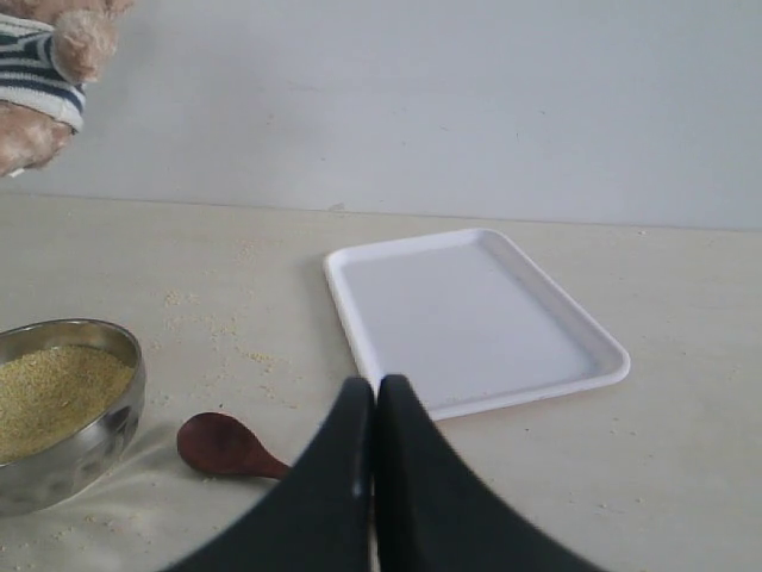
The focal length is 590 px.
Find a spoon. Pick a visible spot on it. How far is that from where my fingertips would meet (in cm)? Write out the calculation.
Where the fingertips would meet: at (376, 417), depth ≈ 12.0 cm
Spoon: at (220, 445), depth ≈ 37.5 cm
Forward = object depth - fingertip depth = 37.5 - 12.0 = 25.5 cm
Right of the fingertips ≈ -10.0 cm
Down from the fingertips ≈ 8.5 cm
Straight-line distance = √(forward² + right² + down²) = √(25.5² + (-10.0)² + 8.5²) = 28.7 cm
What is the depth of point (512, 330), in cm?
48.9
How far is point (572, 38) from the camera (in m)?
0.570
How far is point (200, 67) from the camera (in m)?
0.664
